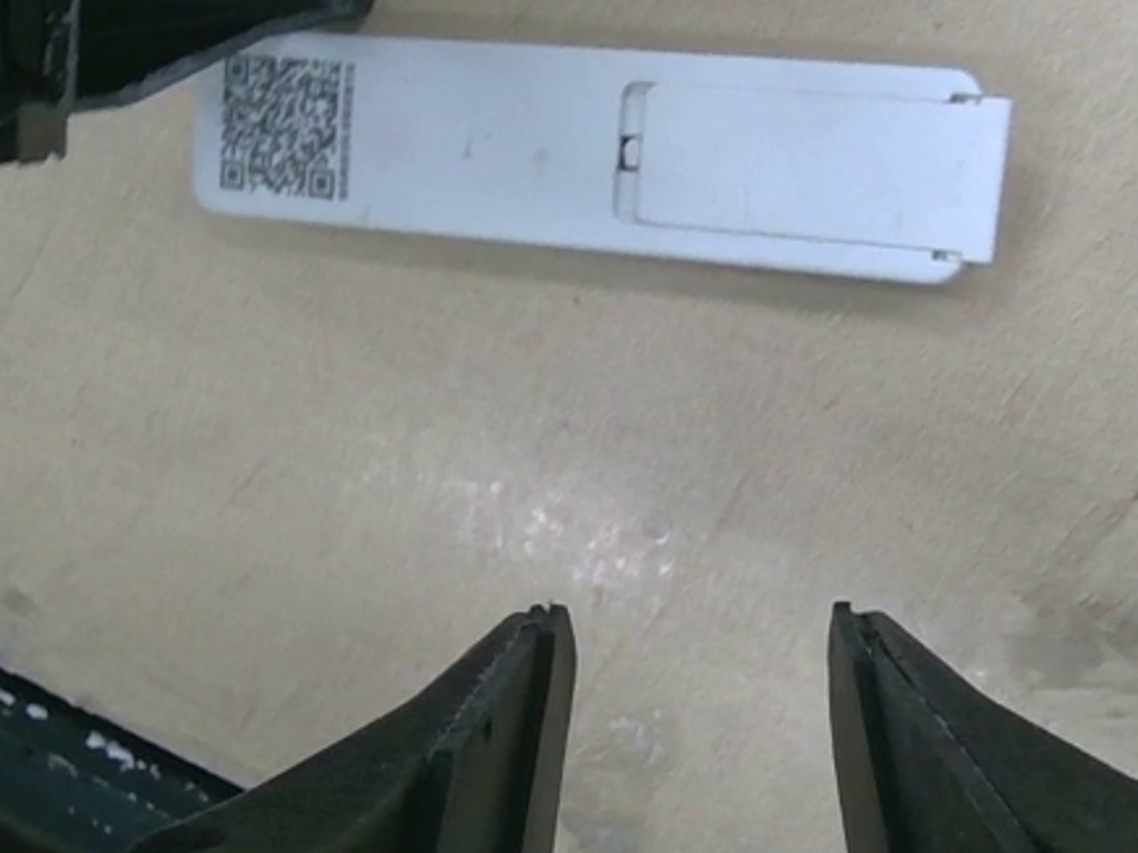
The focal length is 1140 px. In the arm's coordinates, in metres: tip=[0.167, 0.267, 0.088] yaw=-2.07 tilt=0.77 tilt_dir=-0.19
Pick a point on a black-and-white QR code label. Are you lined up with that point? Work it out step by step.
Black-and-white QR code label: at (289, 95)
Going straight down, the gripper lands at: (811, 527)
Offset right in the picture ≈ -0.096 m
Offset up in the picture ≈ 0.081 m
Picture right, in the arm's axes = (cos(yaw), sin(yaw)) = (cos(-2.07), sin(-2.07)) = (-0.479, -0.878)
Picture up, in the arm's axes = (-sin(yaw), cos(yaw)) = (0.878, -0.479)
Move = offset right × picture right + offset up × picture up = -0.096 × (-0.479, -0.878) + 0.081 × (0.878, -0.479) = (0.117, 0.045) m
New position = tip + move = (0.167, 0.267) + (0.117, 0.045) = (0.284, 0.312) m
Length of the move = √(0.117² + 0.045²) = 0.125 m
Lined up (within 0.02 m)? 0.125 ≥ 0.02, so no
